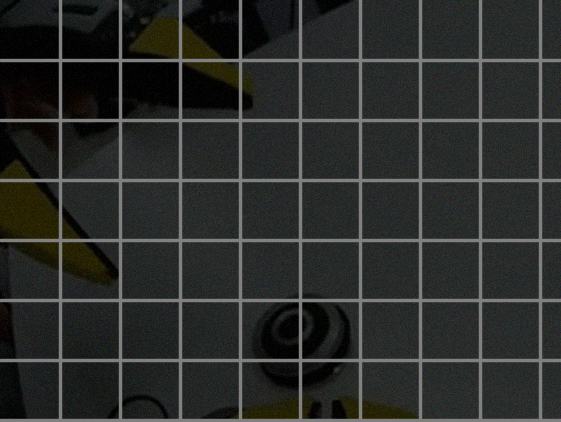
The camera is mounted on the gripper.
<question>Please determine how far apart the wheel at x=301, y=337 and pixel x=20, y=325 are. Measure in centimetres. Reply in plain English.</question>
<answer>Roughly 26.5 centimeters.</answer>
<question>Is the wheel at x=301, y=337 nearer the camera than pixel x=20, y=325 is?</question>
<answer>Yes.</answer>
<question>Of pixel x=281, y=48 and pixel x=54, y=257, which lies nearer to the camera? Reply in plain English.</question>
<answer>Looks like pixel x=54, y=257.</answer>
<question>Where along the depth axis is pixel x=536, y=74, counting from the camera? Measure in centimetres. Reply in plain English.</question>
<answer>Maybe 30.2 centimeters.</answer>
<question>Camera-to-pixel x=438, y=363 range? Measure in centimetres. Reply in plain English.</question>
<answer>The depth is 15.9 centimeters.</answer>
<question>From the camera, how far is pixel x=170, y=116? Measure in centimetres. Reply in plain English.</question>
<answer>Pixel x=170, y=116 sits about 54.5 centimeters away.</answer>
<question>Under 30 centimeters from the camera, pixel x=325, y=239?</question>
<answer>Yes.</answer>
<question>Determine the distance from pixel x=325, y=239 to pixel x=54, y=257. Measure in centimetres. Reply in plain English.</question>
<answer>roughly 16.3 centimeters</answer>
